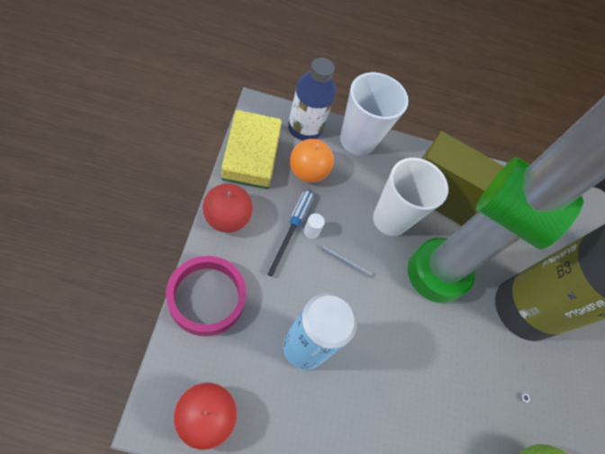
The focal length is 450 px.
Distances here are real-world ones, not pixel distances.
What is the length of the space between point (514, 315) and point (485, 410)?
0.122 m

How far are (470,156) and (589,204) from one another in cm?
26.2

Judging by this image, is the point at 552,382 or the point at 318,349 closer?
the point at 318,349

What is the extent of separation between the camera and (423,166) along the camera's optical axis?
0.579m

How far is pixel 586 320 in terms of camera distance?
0.509m

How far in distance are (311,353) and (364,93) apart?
383 mm

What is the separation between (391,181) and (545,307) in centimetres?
22.9

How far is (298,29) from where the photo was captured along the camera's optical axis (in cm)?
181.4

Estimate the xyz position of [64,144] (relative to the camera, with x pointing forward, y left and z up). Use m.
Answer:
(1.399, 0.749, 0.259)

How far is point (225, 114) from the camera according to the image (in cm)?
156.3

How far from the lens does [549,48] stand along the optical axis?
204.4 centimetres

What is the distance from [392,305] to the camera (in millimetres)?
587

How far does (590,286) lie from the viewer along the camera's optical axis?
0.470 metres

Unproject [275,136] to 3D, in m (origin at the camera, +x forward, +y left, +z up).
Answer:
(0.633, 0.039, 0.127)

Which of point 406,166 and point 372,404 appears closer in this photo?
point 372,404

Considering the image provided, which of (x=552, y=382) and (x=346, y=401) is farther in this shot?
(x=552, y=382)

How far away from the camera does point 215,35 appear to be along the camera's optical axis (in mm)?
1719
